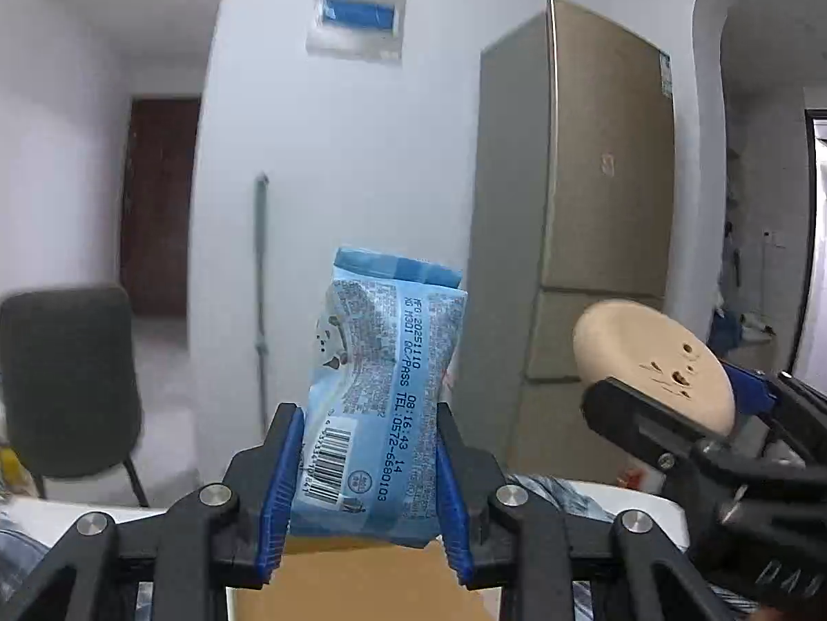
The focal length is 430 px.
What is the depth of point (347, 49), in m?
1.250
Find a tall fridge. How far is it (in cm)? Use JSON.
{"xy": [591, 224], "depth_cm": 100.2}
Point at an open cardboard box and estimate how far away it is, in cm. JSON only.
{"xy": [363, 611], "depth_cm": 32.3}
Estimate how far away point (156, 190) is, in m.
3.532
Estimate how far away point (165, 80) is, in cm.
331.1
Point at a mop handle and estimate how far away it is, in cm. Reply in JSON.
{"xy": [259, 288], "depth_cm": 134.7}
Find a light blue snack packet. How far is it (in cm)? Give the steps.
Location: (380, 391)
Opposite edges: (309, 391), (435, 406)
Size in pixels = √((435 - 309)² + (406 - 391)²) = 127 px
Physical size ≈ 3.4 cm
Distance from the camera = focal length · physical size / size in pixels = 430 · 3.4 / 127 = 11.5 cm
